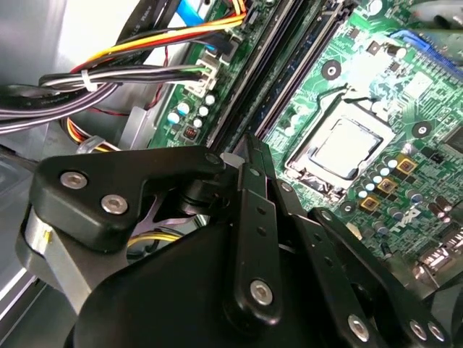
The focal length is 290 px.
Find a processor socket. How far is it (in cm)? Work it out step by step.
Pixel: (346, 137)
Opposite edges: (302, 183), (372, 101)
Size in pixels = √((372 − 302)² + (183 − 101)²) = 108 px
Actual size ≈ 7.2 cm
Distance = focal length × actual size ÷ size in pixels = 290 × 7.2 ÷ 108 = 19.3 cm
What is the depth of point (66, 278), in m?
0.068
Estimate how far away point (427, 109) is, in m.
0.183
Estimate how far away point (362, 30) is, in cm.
16.4
